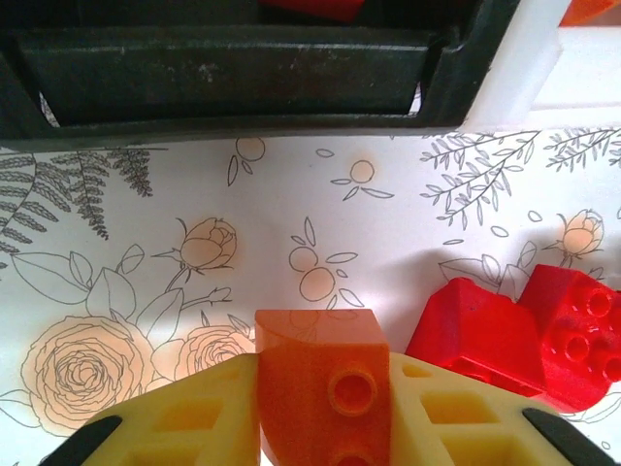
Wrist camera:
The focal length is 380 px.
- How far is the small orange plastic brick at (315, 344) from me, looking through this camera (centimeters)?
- 7.8 centimeters
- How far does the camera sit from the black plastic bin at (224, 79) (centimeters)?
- 8.7 centimeters
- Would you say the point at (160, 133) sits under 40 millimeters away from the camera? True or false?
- false
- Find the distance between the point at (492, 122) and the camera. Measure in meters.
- 0.105 meters
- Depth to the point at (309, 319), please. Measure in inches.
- 3.8 inches
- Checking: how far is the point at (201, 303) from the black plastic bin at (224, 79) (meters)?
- 0.073 meters
